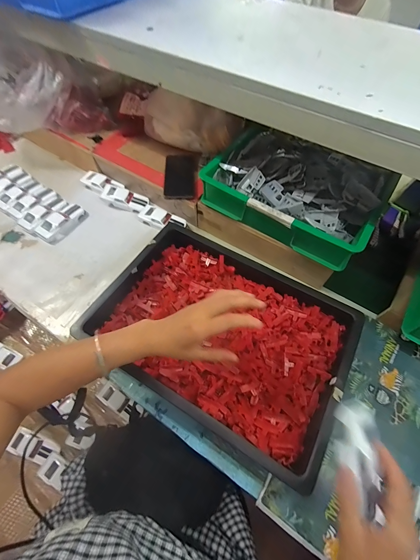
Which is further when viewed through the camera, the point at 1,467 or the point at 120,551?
the point at 1,467

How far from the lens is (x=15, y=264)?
623mm

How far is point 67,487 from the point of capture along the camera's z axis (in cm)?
44.6

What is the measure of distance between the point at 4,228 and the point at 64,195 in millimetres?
199

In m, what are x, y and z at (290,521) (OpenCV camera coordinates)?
(0.124, 0.373, 0.399)

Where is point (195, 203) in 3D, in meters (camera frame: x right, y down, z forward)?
(-0.035, -0.189, 0.636)

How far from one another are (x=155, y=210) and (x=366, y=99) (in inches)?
19.80

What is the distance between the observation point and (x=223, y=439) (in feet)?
1.480

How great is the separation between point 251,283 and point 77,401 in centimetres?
50.2

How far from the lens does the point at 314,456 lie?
366 mm

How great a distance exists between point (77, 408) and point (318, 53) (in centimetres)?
87.3

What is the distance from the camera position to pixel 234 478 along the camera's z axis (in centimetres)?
42.5

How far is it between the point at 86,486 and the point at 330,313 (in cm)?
53.9

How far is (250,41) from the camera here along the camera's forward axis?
0.463 m

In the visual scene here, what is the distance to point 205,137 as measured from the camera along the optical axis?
2.287ft

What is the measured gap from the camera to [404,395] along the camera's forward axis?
1.631 ft

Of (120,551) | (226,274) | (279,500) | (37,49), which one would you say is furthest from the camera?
(37,49)

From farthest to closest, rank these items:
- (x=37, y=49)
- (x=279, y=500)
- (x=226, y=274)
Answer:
(x=37, y=49)
(x=226, y=274)
(x=279, y=500)

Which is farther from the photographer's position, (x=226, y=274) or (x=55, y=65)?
(x=55, y=65)

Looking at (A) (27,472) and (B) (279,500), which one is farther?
(A) (27,472)

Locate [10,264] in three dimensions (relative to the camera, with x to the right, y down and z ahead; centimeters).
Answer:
(-48.2, -3.8, 62.2)

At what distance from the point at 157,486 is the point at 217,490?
0.109 m

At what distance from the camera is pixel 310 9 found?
1.751 ft
